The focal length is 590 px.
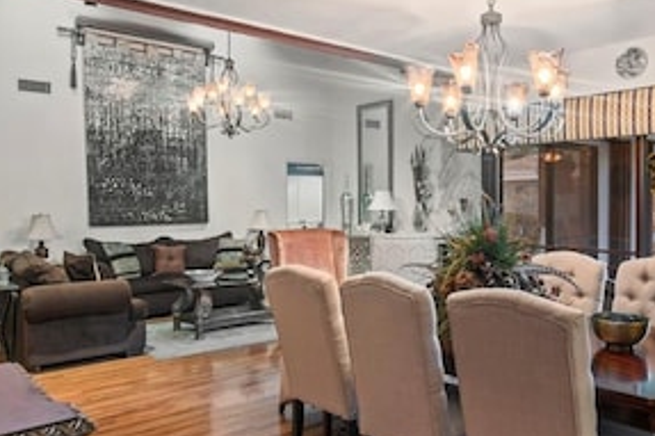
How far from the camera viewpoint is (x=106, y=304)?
203 inches

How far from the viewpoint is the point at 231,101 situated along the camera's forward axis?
687 cm

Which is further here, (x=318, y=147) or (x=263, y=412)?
(x=318, y=147)

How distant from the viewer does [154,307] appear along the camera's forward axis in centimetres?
710

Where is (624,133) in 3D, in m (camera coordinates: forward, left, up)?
(4.38, -2.34, 0.66)

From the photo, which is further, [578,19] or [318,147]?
[318,147]

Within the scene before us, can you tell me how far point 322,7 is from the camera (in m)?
3.62

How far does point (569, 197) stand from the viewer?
5048mm

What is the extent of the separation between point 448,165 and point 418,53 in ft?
12.1

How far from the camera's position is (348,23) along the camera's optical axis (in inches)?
156

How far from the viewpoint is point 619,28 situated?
3975 mm

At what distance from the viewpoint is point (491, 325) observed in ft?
6.20

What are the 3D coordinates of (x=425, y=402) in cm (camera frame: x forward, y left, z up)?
(225, -39, -71)

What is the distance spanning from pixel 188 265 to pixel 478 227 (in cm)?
586

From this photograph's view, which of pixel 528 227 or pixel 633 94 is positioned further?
pixel 528 227

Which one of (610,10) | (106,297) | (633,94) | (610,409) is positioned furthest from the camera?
(106,297)

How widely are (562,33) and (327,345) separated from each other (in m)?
2.96

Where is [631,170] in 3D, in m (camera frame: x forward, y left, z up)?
(4.52, -2.46, 0.39)

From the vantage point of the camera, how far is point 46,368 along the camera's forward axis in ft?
16.5

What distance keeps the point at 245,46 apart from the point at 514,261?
23.6 feet

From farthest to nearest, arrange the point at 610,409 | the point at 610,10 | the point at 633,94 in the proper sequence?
the point at 633,94 → the point at 610,10 → the point at 610,409

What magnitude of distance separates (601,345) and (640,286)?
797 mm

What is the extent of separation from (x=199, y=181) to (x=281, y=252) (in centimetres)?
496
